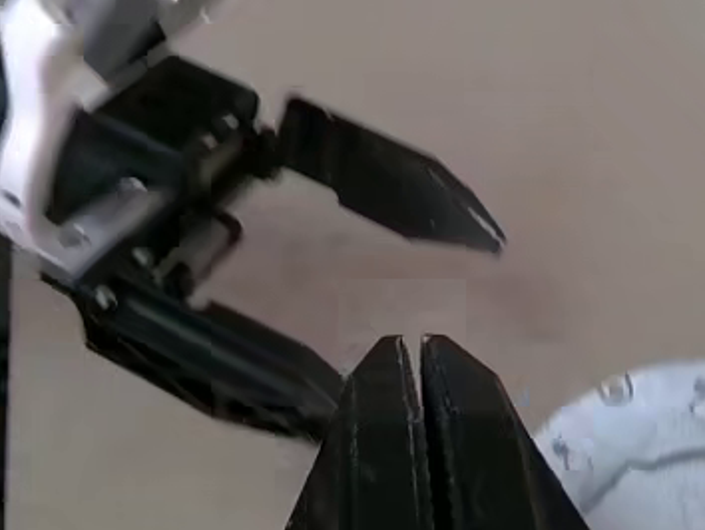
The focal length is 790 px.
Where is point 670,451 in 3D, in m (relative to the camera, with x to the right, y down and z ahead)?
(0.050, 0.030, 0.127)

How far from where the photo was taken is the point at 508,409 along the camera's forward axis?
8.1 cm

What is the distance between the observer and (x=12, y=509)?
224mm

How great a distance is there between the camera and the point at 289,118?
0.211m

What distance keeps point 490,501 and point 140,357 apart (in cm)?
11.3

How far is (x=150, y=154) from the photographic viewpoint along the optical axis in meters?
0.163

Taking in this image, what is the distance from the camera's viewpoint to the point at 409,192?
0.200 m

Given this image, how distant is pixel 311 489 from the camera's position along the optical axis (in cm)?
7.5

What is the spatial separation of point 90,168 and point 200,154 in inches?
0.92

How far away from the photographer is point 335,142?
0.206 m

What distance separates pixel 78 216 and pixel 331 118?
73mm

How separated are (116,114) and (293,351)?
6.2 centimetres

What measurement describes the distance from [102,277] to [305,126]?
7.5 centimetres

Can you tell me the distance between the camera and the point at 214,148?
176 mm

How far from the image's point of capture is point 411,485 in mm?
70

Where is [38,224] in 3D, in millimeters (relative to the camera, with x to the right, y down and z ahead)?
(-66, -9, 162)

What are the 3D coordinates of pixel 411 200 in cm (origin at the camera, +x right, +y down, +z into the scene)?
(1.5, -1.7, 20.0)
